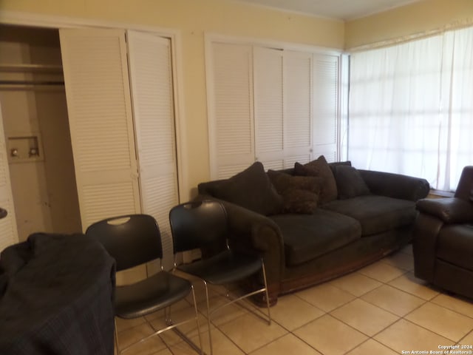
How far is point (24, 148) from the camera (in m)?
3.148
